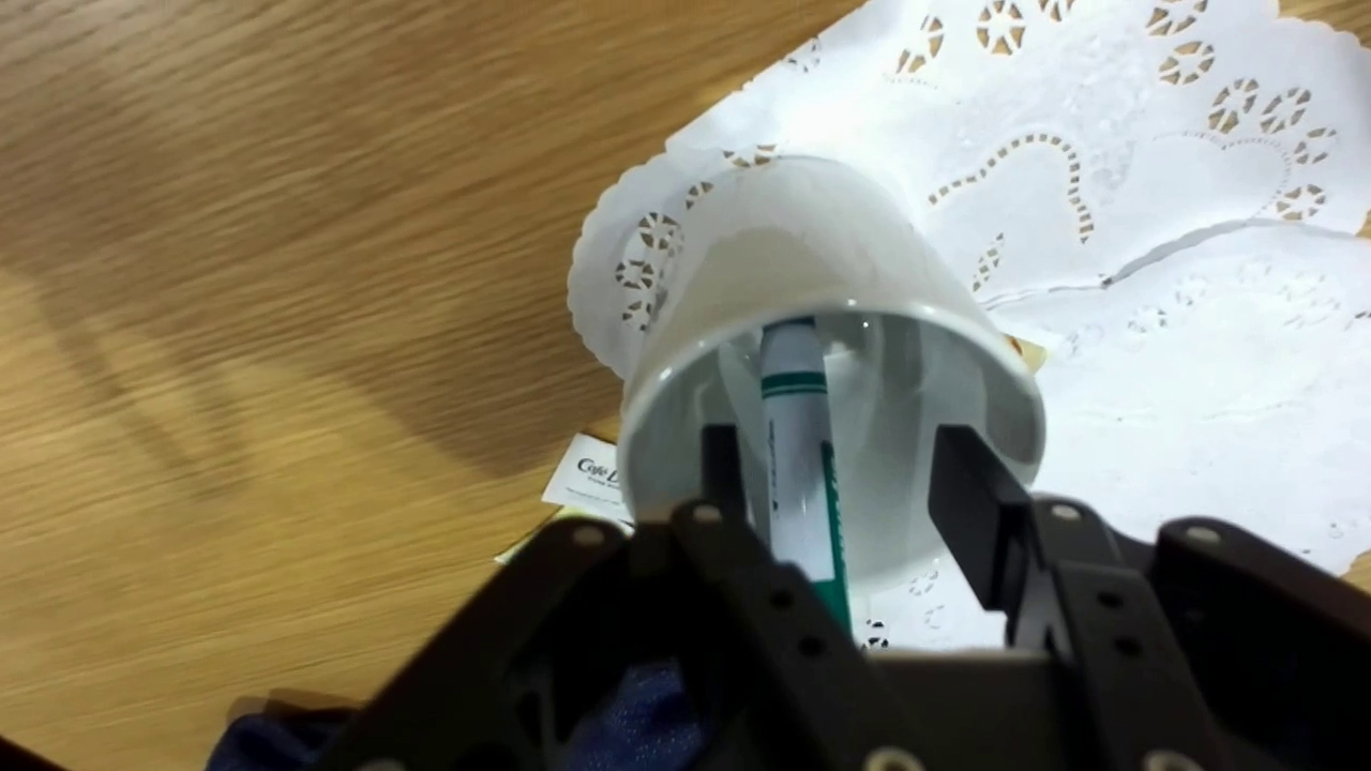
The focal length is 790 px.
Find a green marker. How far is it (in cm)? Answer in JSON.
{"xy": [801, 471], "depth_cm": 19.4}
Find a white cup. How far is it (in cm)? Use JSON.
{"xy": [804, 256], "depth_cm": 16.6}
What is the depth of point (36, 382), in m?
0.27
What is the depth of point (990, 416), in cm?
18.6
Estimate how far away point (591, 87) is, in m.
0.21
